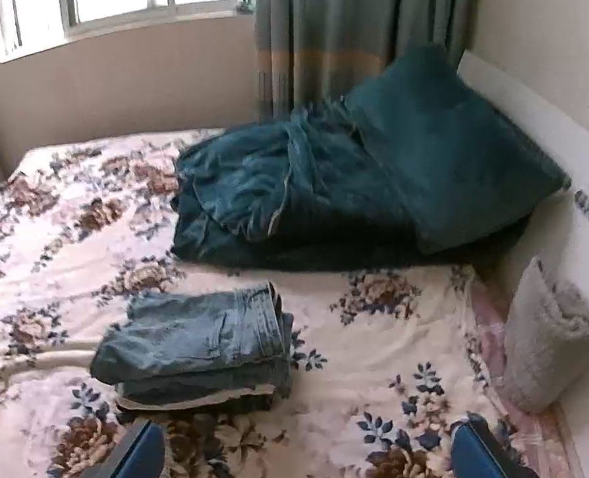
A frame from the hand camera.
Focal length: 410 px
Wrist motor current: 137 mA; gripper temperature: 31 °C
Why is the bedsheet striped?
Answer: It isn't striped; it's floral.
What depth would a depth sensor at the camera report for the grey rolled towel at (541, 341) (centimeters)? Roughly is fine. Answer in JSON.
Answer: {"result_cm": 76}
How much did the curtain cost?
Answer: Can't tell from the photo.
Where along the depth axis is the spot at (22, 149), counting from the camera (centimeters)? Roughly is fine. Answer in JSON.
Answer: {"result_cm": 215}
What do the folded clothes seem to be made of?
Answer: They seem to be made of denim.
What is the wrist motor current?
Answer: The wrist motor current is 137 mA.
